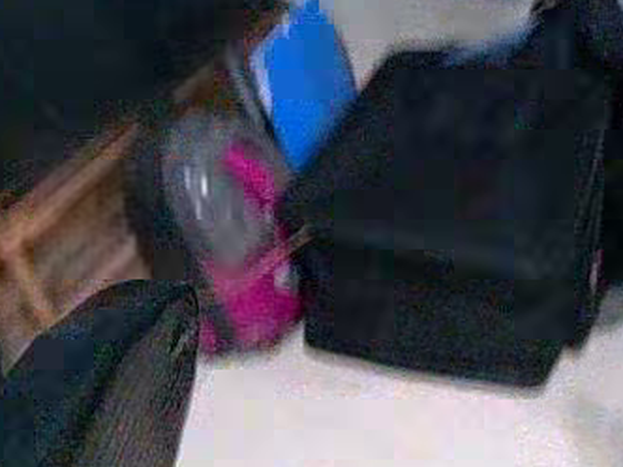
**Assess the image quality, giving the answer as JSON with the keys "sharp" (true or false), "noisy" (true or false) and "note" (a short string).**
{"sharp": false, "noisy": true, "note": "Blurry and grainy, with blocky compression and little detail in the dark areas"}

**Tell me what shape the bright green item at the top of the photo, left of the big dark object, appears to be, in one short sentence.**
The item there is bright blue, not green, and looks flat with a pointed lower end.

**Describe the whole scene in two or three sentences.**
A large, boxy black object sits on a pale surface, with a grey and bright pink item and a flat blue item beside it. A dark, ribbed shape, probably part of the gripper, reaches in at the lower left. Behind it on the left is a brown, wood-like area with lighter lines.

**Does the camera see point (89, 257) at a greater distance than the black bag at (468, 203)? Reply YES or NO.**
YES

